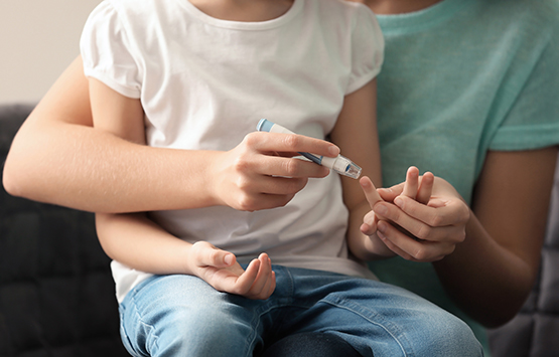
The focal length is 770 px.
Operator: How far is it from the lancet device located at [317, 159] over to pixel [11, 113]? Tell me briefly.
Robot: 0.450 metres
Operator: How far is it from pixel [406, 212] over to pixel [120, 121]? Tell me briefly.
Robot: 0.302 metres
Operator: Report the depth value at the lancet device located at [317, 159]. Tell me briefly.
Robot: Estimated at 0.678 metres.
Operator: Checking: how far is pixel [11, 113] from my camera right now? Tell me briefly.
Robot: Estimated at 0.942 metres.
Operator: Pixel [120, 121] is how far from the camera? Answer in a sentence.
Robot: It's 0.785 metres away.
